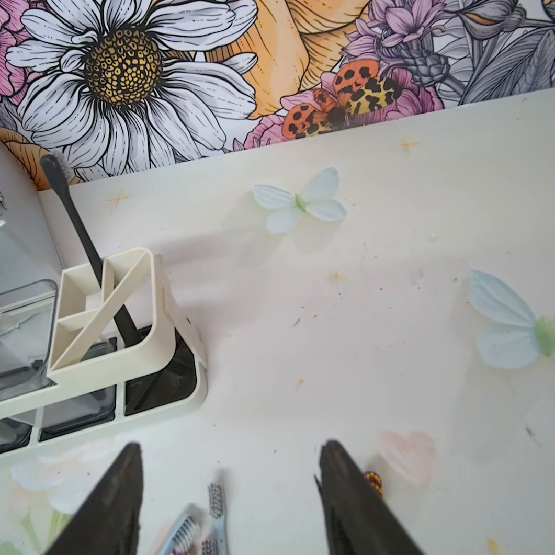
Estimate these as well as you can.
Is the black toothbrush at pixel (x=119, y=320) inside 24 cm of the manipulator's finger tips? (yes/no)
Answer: yes
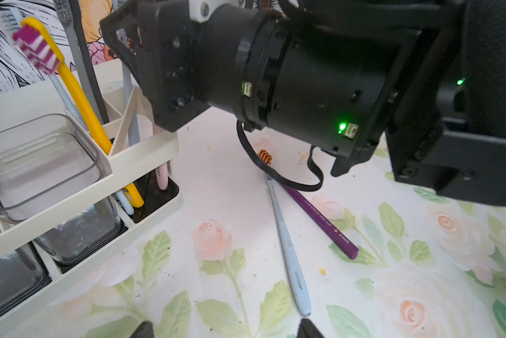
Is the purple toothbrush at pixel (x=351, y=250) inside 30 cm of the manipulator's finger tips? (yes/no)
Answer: yes
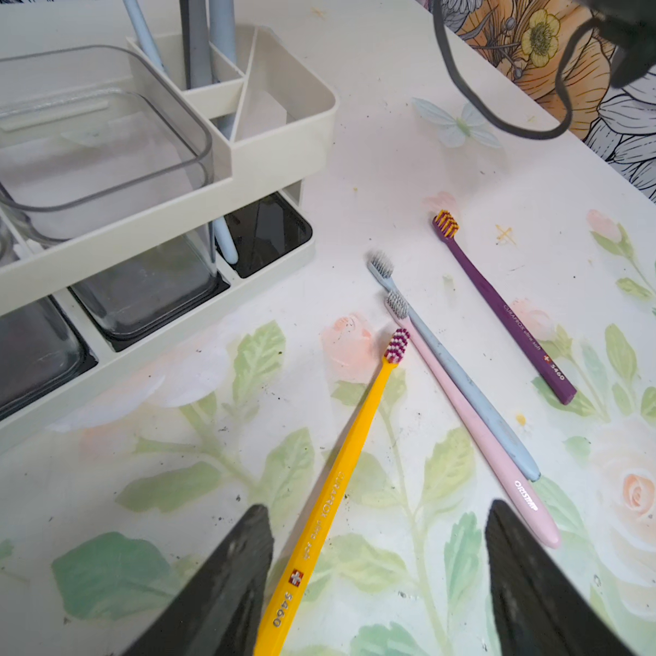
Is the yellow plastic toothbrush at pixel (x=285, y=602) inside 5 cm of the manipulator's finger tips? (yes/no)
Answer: no
